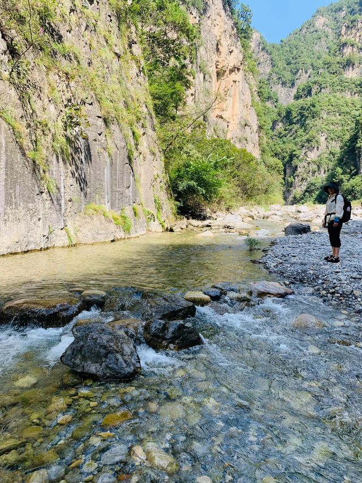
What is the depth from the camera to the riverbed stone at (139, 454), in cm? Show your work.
Edge pixels: (138, 445), (138, 462)
Physical size across the view ≈ 12.9 cm
Size in the image = 462 - 445 = 17 px
Focal length ≈ 300 px
Depth = focal length × physical size / size in the image = 300 × 12.9 / 17 = 227.6 cm
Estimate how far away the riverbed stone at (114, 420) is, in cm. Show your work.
Edge pixels: (101, 423), (131, 415)
Physical size across the view ≈ 27.9 cm
Size in the image = √((131 - 101)² + (423 - 415)²) = 31 px
Depth = focal length × physical size / size in the image = 300 × 27.9 / 31 = 270.0 cm
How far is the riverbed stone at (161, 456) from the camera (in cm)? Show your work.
Edge pixels: (144, 446), (177, 470)
Physical size across the view ≈ 30.2 cm
Size in the image = √((177 - 144)² + (470 - 446)²) = 41 px
Depth = focal length × physical size / size in the image = 300 × 30.2 / 41 = 221.0 cm
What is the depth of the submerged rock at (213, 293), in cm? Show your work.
Edge pixels: (203, 293), (221, 293)
Physical size across the view ≈ 36.8 cm
Size in the image = 221 - 203 = 18 px
Depth = focal length × physical size / size in the image = 300 × 36.8 / 18 = 613.3 cm
